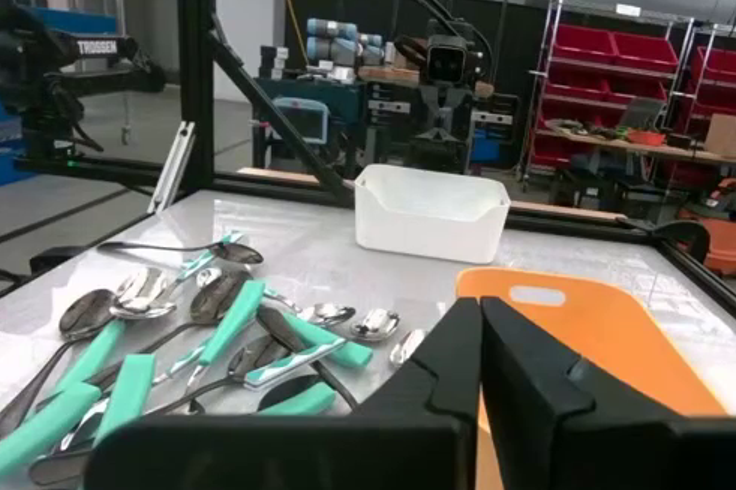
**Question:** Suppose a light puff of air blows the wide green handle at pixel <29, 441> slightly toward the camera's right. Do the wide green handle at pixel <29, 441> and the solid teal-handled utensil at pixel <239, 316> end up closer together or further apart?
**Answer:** Closer together.

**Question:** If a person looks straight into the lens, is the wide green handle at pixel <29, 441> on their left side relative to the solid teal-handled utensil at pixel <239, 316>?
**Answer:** No.

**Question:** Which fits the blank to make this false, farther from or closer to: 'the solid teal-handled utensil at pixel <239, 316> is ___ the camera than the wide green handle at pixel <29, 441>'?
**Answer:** Closer to.

